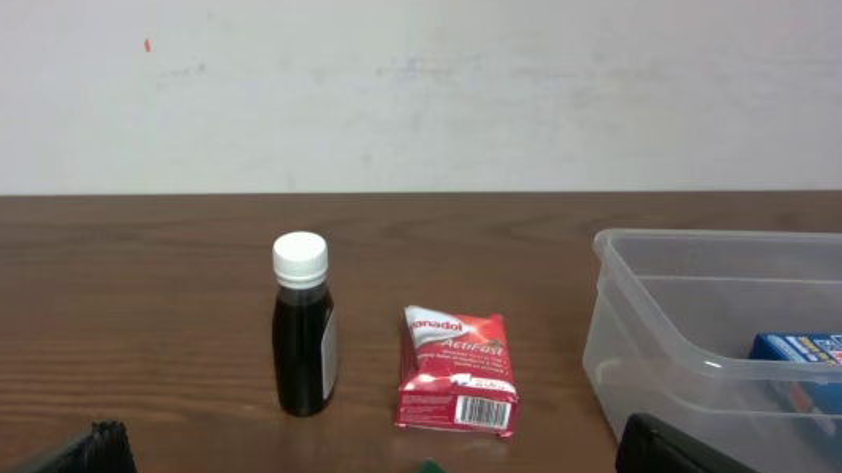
Query: What's the approach-axis offset to the container @ 698,287 from the fingertips in mm? A rough figure will do.
Result: 200 millimetres
Query: Is the bottle @ 304,347 further left than the gripper is? Write 1 for yes and 0 for no.
Result: 1
Query: Horizontally speaking, is the container @ 698,287 right of the tool tip? Write 1 for yes and 0 for no.
Result: 1
Query: how far forward along the tool axis is the bottle @ 304,347 relative to the finger tips
In mm, please. A rough figure will do.
Result: 171 millimetres
